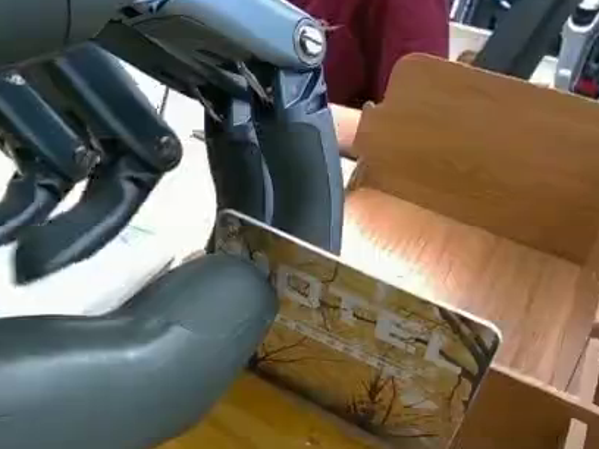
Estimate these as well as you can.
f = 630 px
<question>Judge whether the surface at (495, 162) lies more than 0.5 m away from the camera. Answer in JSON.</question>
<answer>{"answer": false}</answer>
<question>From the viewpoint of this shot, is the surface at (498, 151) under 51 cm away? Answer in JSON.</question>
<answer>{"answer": true}</answer>
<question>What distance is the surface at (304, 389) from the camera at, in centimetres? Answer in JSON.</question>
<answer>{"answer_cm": 13.6}</answer>
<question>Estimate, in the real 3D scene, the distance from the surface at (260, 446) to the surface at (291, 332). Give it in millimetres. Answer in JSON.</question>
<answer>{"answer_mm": 32}</answer>
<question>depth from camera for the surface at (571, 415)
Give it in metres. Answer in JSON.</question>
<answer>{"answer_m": 0.139}</answer>
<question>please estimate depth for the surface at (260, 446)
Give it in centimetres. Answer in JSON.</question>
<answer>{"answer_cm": 14.3}</answer>
